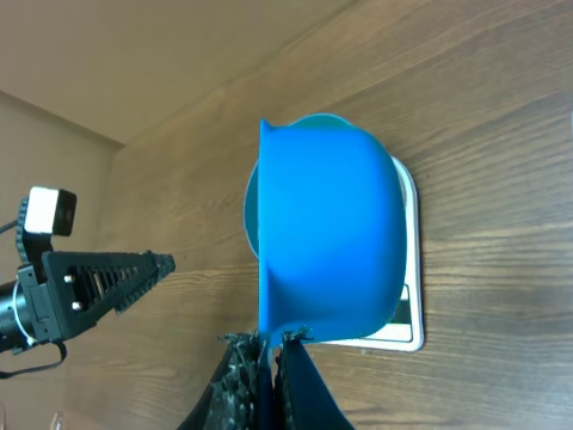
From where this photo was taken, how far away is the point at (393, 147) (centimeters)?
About 45.4 cm
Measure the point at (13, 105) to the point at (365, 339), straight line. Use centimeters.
About 96.3 cm
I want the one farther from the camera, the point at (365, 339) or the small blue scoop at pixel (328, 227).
The point at (365, 339)
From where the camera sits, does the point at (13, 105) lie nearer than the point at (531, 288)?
Nope
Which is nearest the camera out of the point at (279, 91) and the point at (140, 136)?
The point at (279, 91)
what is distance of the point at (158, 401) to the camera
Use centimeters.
About 63.5 cm
